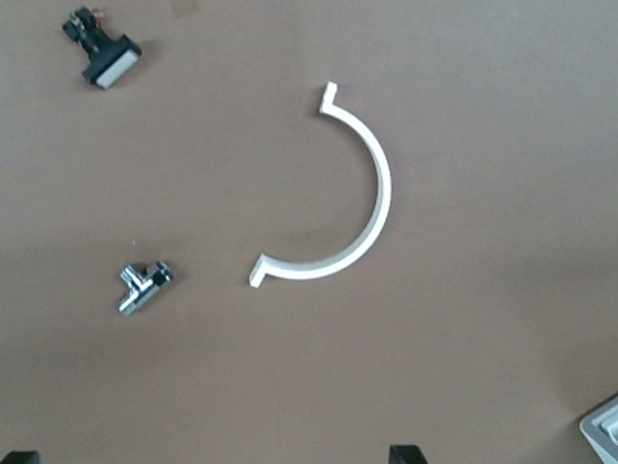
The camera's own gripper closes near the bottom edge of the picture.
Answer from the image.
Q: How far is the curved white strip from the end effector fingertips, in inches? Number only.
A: 15.4
